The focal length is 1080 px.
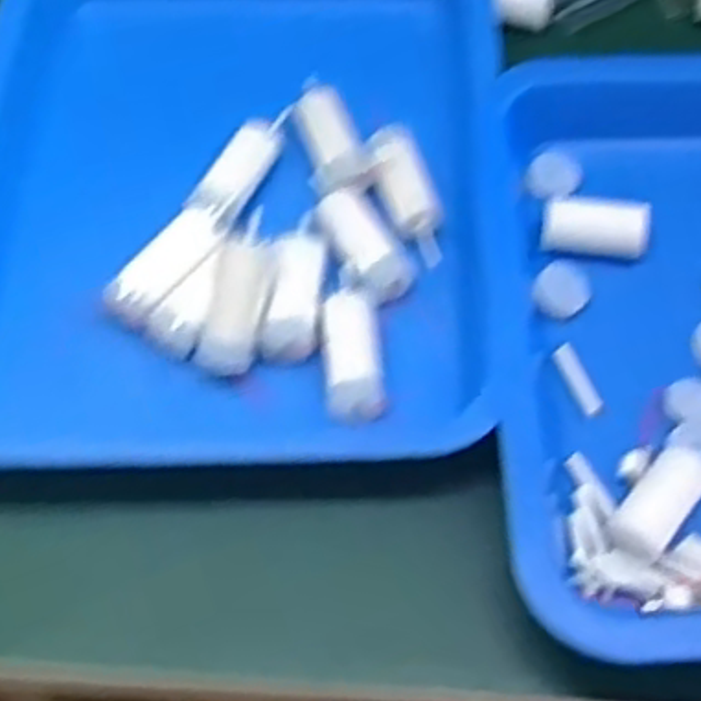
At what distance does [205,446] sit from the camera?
0.405 meters

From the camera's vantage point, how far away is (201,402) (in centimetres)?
41.4

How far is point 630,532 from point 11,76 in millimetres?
324

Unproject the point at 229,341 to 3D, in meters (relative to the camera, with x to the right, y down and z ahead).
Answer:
(-0.045, -0.003, 0.411)

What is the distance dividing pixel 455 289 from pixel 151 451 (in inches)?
5.13

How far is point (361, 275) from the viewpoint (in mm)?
428

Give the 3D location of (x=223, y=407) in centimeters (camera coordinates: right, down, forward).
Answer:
(-4.7, 2.1, 41.2)

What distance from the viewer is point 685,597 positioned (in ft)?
1.156

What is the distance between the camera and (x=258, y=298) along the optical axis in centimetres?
41.3

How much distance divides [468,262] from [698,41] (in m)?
0.203

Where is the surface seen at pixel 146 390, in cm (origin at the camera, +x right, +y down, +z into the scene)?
(-7.6, 1.5, 41.8)

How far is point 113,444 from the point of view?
404mm

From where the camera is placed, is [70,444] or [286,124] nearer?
[70,444]

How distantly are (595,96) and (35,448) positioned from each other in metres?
0.321

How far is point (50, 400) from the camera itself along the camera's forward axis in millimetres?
413

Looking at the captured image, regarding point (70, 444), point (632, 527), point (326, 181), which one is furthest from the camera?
point (326, 181)

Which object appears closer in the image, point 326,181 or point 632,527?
point 632,527

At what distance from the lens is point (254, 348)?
414 millimetres

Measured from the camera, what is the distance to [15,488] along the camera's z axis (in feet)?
1.417

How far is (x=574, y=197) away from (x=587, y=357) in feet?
0.246

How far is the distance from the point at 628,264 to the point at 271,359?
5.79 inches

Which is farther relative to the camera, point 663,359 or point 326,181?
point 326,181

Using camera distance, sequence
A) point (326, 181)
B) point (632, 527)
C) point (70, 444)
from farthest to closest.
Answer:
1. point (326, 181)
2. point (70, 444)
3. point (632, 527)
